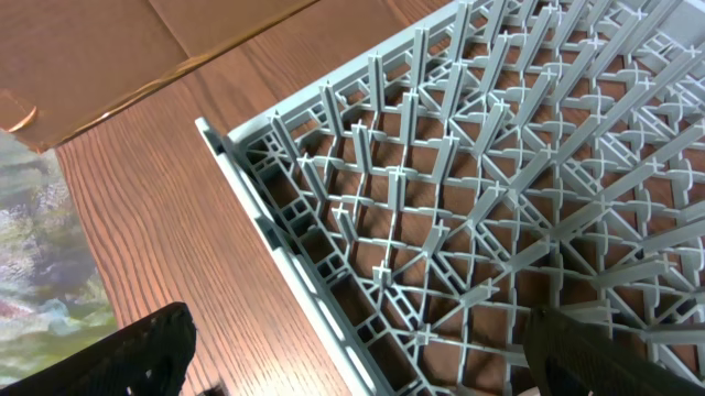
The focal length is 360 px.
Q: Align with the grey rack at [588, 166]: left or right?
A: Right, no doubt.
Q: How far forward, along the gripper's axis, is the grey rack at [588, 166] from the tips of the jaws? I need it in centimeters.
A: Roughly 25.9cm.
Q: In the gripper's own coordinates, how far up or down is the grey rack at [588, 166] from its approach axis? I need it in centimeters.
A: Go 5.4cm down.
